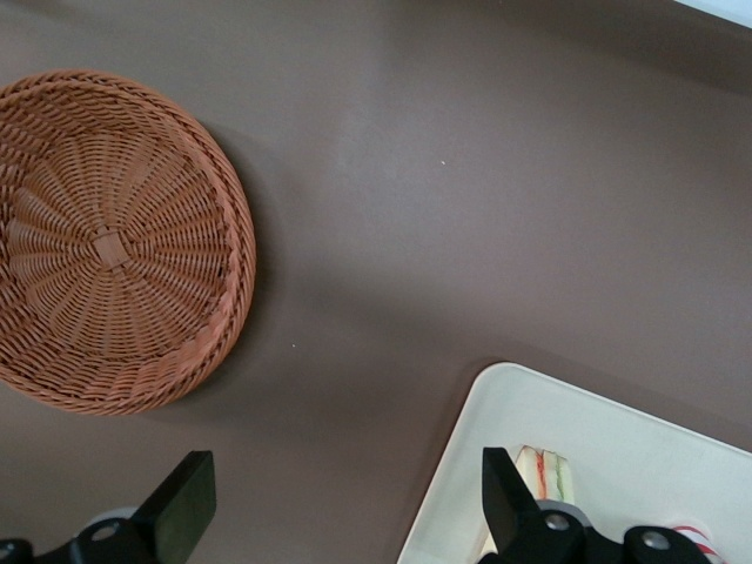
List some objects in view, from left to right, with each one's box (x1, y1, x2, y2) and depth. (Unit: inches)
1. brown wicker basket: [0, 70, 256, 414], 17.1 in
2. white tray: [398, 363, 752, 564], 17.2 in
3. red and white object: [515, 445, 575, 504], 17.1 in

